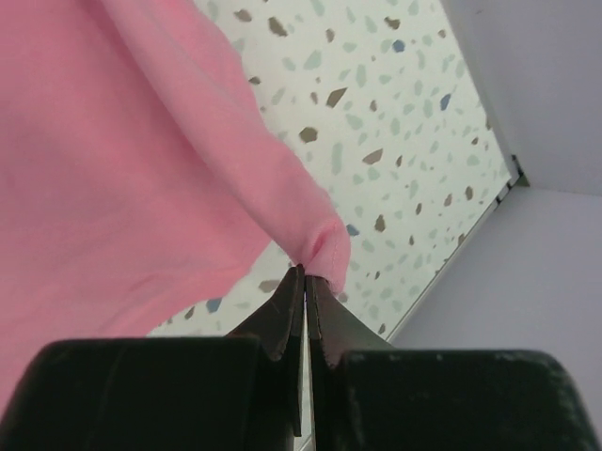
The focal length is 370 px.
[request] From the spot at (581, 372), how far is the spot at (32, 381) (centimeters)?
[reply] 46.2 centimetres
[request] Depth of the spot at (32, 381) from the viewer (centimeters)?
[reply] 3.2 centimetres
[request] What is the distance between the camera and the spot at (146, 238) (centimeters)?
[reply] 28.2 centimetres
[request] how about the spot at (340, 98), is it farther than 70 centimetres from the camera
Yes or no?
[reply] No
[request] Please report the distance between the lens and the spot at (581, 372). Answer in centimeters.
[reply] 36.3 centimetres
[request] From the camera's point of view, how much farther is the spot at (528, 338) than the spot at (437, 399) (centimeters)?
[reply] 38.1 centimetres
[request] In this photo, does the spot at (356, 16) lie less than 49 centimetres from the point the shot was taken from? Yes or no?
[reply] Yes
